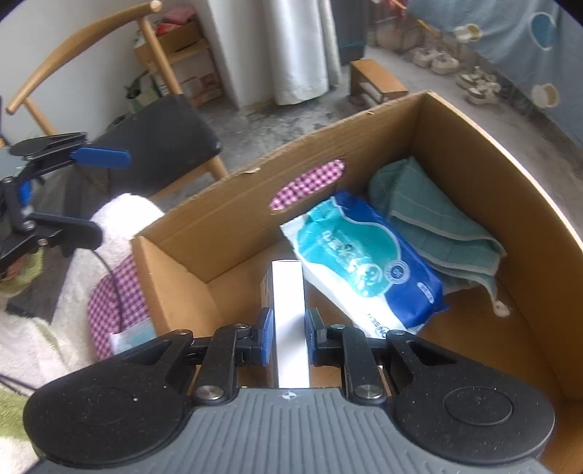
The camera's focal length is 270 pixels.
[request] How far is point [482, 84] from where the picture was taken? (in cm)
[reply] 97.7 cm
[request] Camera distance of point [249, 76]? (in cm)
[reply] 97.9 cm
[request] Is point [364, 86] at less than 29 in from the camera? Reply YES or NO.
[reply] NO
